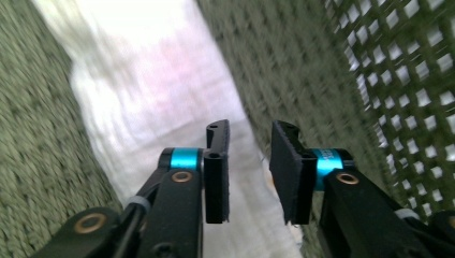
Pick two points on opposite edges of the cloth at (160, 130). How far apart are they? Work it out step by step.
Actual size ≈ 8.3 cm
Edges: (97, 156), (238, 99)
Size in pixels = sqrt((238 - 97)^2 + (156 - 99)^2) = 152 px
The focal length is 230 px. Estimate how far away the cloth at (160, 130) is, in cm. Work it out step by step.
Depth = focal length * actual size / size in pixels = 230 * 8.3 / 152 = 12.6 cm
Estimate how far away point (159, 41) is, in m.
0.128
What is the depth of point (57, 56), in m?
0.123
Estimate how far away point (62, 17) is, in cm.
12.3
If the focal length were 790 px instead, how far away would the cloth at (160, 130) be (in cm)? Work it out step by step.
Depth = focal length * actual size / size in pixels = 790 * 8.3 / 152 = 43.1 cm
